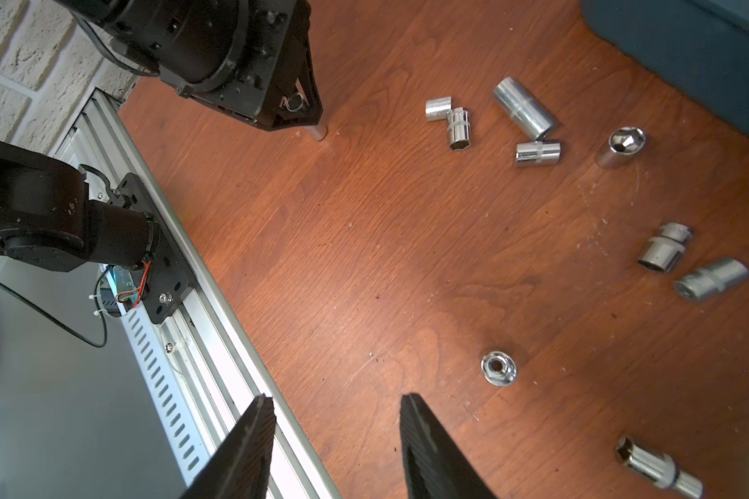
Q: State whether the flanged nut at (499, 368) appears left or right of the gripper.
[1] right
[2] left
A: 1
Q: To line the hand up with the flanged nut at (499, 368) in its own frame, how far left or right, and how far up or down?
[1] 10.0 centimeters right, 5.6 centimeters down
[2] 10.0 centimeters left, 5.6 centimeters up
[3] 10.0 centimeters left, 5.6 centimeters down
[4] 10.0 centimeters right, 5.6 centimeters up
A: 1
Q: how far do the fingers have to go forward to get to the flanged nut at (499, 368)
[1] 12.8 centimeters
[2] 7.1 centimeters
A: 2
